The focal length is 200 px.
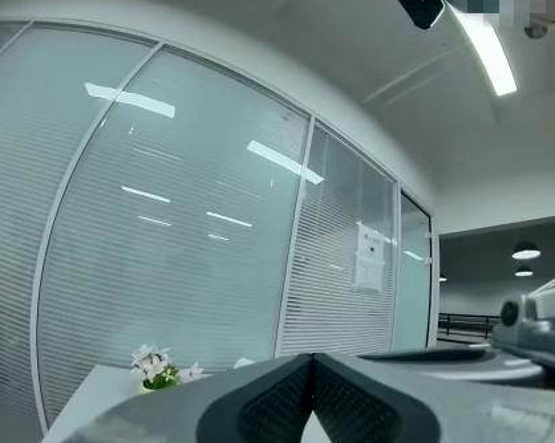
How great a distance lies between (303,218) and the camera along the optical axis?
1.13m

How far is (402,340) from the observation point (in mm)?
1379

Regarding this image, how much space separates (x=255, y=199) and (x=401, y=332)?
165.0cm

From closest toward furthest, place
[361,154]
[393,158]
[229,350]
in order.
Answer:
[229,350] → [361,154] → [393,158]

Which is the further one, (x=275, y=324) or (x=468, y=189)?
(x=468, y=189)

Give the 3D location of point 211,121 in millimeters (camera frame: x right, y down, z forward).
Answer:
(-346, -525, 1003)

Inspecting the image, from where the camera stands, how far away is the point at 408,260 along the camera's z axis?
1649 millimetres

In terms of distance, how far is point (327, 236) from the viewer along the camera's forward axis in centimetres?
119.1

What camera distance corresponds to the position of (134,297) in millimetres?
672

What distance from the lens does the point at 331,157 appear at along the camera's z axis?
4.530 ft

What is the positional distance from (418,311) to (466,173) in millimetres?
1919

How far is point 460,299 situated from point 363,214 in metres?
4.55

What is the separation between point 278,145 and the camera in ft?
3.85

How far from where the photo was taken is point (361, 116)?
174.9cm

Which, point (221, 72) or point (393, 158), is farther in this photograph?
point (393, 158)

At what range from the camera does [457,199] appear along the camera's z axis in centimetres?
197.3

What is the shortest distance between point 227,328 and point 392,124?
2622 millimetres

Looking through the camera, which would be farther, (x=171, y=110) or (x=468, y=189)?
(x=468, y=189)

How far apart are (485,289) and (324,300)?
4.79 metres

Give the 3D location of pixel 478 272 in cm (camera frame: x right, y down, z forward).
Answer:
(462.4, 104.6, 317.1)

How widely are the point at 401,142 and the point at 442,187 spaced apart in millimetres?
918

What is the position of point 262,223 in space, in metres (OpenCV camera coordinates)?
(-0.077, 0.009, 1.008)

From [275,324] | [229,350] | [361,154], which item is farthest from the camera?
[361,154]
